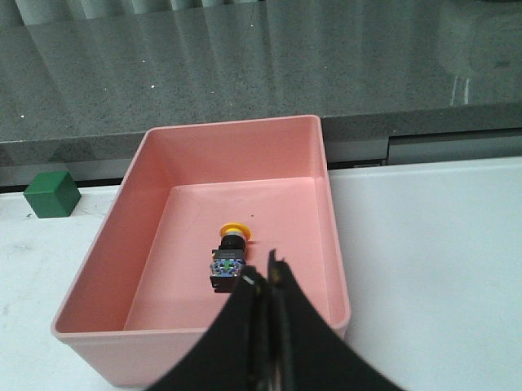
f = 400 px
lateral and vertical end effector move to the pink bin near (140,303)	left by 13.8 cm, then down by 21.3 cm
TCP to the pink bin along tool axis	28.1 cm
